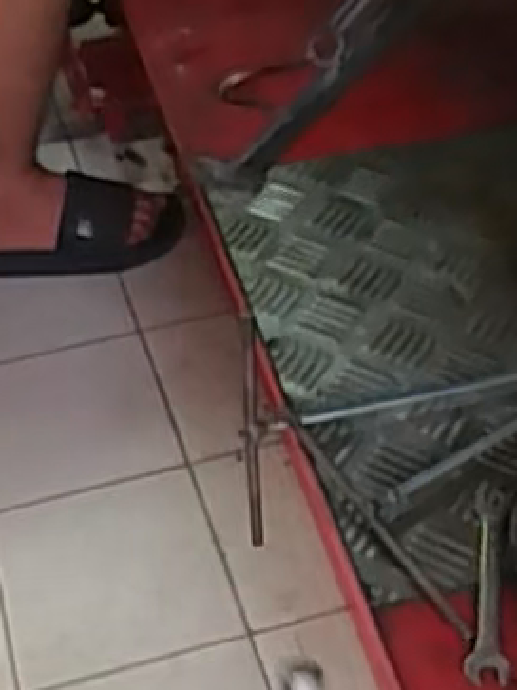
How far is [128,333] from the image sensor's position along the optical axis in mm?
1258

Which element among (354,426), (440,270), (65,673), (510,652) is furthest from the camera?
(65,673)

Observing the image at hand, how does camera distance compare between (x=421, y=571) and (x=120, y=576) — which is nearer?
(x=421, y=571)

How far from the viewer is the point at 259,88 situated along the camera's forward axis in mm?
638

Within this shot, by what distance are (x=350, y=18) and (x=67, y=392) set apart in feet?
2.192

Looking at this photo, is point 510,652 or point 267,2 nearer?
point 510,652

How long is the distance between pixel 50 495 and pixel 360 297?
43.7 cm

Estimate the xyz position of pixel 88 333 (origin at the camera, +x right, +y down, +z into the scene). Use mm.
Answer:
(-186, -12, 1256)

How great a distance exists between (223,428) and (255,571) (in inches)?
6.51

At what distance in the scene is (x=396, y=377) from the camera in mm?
737

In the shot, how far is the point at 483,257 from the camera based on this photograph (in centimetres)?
82.7

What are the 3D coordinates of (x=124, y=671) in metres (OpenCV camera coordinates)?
(-0.113, 0.275, 0.955)

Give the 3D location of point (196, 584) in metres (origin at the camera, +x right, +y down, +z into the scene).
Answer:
(-0.055, 0.215, 1.023)

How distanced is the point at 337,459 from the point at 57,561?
0.433m

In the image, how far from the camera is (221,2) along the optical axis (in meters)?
1.128

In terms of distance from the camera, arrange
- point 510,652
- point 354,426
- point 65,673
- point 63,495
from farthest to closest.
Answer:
point 63,495, point 65,673, point 354,426, point 510,652

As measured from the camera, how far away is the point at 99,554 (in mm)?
1044

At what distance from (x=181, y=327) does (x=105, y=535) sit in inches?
11.25

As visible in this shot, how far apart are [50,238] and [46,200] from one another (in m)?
0.044

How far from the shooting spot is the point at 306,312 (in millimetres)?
786

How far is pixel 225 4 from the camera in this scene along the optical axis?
1124 mm

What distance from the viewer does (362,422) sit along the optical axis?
70.4cm

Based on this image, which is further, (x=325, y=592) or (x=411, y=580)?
(x=325, y=592)
